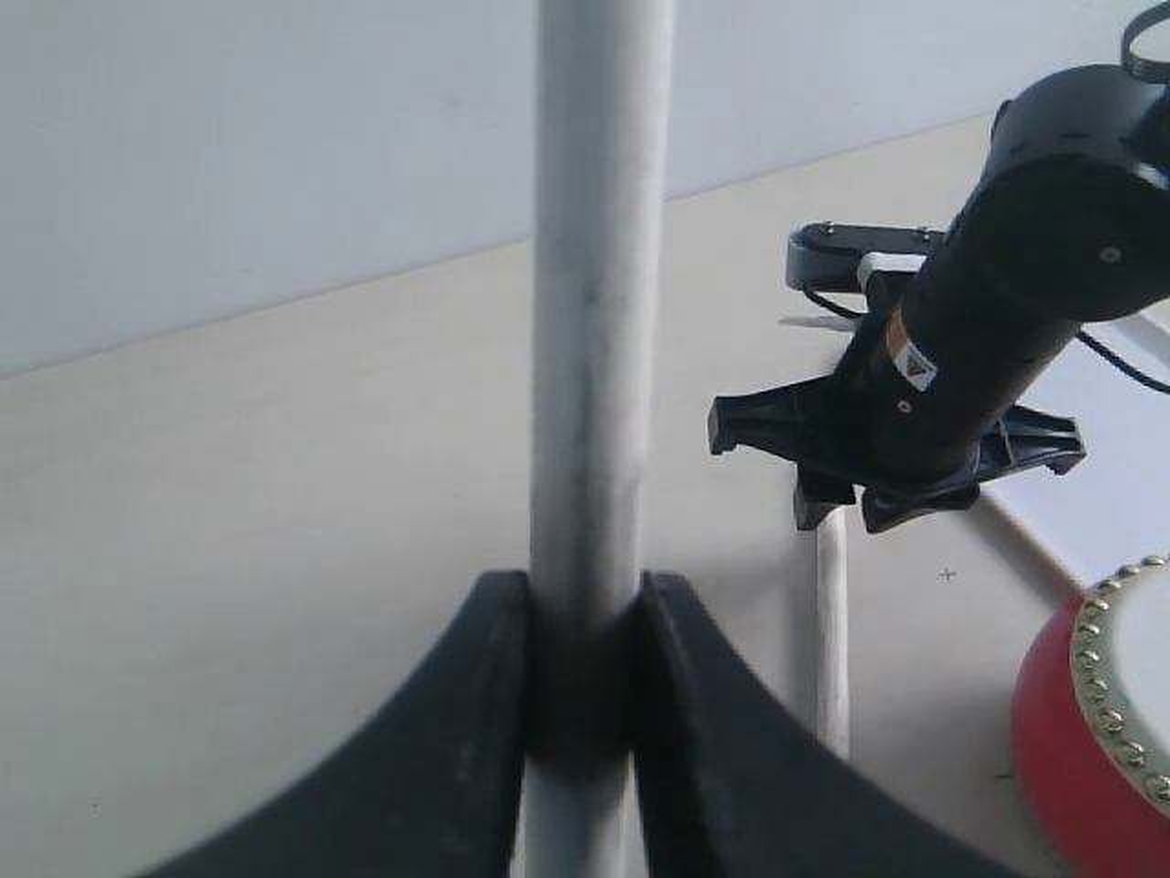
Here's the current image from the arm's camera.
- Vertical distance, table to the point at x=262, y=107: 15.2cm.
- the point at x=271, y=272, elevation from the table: 2.9cm.
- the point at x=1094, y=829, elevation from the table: 6.1cm.
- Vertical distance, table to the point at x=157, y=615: 0.0cm.
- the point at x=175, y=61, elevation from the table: 19.1cm.
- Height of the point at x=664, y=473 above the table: 0.0cm.
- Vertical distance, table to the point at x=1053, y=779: 5.5cm.
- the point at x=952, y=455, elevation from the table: 13.7cm.
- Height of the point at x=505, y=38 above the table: 16.1cm.
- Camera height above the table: 42.8cm.
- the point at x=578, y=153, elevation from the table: 37.9cm.
